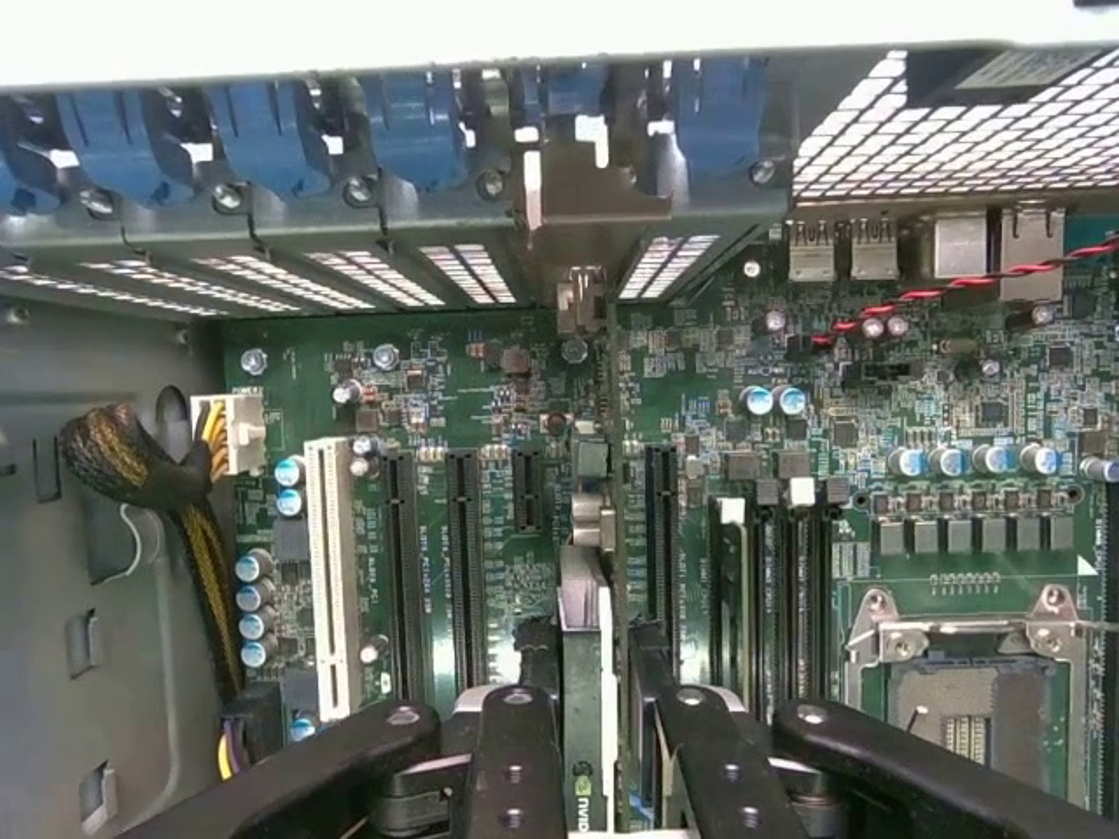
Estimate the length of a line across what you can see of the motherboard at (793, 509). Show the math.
True size ≈ 26.0 cm
Edges: (270, 464), (1105, 536)
Size in pixels = √((1105 − 270)² + (536 − 464)²) = 838 px
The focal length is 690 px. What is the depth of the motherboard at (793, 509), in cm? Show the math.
Distance = focal length × true size ÷ size in pixels = 690 × 26.0 ÷ 838 = 21.4 cm
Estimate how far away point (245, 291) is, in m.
0.156
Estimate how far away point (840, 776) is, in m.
0.093
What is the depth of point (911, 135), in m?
0.128
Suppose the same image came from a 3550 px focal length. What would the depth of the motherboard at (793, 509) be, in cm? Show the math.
Distance = focal length × true size ÷ size in pixels = 3550 × 26.0 ÷ 838 = 110.1 cm
